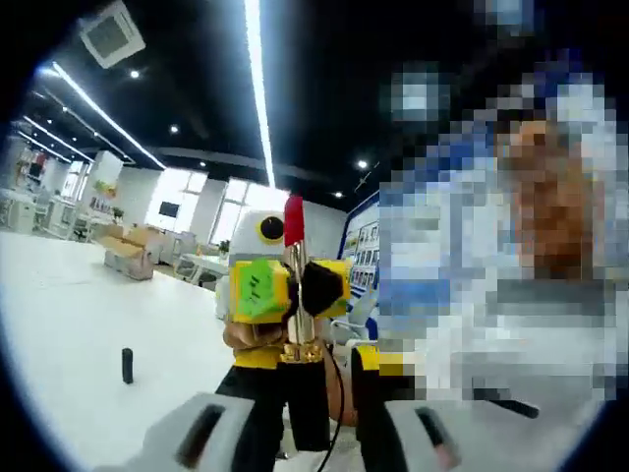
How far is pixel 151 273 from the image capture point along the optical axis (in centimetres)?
65.2

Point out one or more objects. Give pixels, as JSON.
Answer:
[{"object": "white table", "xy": [79, 334]}, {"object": "lipstick", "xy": [298, 324]}, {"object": "small black cap", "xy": [127, 365]}]

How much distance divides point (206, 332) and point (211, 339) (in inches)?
1.53

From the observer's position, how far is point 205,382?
0.25 metres

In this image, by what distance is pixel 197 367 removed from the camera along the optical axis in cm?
28.4

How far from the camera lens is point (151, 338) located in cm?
29.2

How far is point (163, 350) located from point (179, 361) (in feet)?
0.15

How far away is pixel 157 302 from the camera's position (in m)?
0.48

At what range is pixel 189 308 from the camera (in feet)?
1.82

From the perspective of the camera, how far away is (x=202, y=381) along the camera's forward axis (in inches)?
9.90

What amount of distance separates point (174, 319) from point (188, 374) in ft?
0.81

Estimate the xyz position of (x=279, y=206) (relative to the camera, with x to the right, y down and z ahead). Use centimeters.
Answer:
(-102.7, -108.4, 527.0)

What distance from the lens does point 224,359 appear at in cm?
35.1

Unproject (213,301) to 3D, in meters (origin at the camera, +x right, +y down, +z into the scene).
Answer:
(-0.414, 0.211, 0.722)
